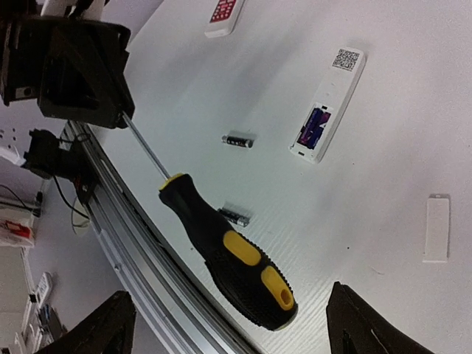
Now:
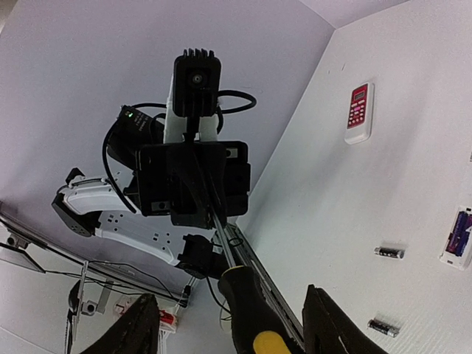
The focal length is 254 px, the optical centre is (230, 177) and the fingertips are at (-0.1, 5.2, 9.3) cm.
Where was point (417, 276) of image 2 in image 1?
[266, 165]
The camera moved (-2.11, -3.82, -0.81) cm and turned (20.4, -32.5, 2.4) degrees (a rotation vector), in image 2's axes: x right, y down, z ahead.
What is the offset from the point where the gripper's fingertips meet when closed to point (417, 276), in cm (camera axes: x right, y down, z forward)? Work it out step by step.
In image 1: (266, 165)
Lens distortion: too large to triangulate
Depth by eye ≈ 22.3 cm
Right of the camera ≈ 21.5 cm
Down from the camera ≈ 11.4 cm
Offset = (right, down, depth) − fingertips = (21.5, 11.4, 22.3) − (-0.1, 5.2, 9.3) = (21.6, 6.2, 13.0) cm
Is that point where the fingertips would close? no
